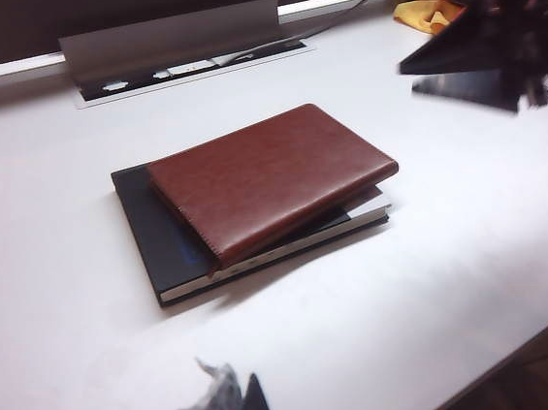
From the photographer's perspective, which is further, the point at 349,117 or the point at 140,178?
the point at 349,117

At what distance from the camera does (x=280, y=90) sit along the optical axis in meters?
0.655

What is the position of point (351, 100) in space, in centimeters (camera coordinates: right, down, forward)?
(11.2, -15.1, 63.5)

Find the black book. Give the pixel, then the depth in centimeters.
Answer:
[158,232], 41.2 centimeters

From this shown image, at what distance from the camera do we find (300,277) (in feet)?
1.326

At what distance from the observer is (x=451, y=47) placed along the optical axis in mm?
328

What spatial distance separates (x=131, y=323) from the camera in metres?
0.369

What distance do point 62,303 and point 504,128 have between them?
56.1cm

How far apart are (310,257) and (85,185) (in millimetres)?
265

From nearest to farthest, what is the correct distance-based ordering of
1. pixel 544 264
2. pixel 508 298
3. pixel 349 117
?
pixel 508 298
pixel 544 264
pixel 349 117

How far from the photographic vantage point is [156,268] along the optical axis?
382 mm

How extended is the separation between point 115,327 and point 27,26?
0.499 m

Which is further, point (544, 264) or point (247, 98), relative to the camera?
point (247, 98)

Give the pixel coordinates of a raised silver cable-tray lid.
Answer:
(168, 44)

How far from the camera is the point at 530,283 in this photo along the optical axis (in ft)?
1.314

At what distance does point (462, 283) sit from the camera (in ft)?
1.313

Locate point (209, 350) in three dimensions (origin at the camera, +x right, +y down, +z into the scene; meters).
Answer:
(-0.051, 0.116, 0.351)

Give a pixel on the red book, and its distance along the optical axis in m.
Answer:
[270, 179], 0.434 m

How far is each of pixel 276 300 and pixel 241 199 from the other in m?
0.100

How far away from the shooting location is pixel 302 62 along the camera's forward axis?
2.370 feet
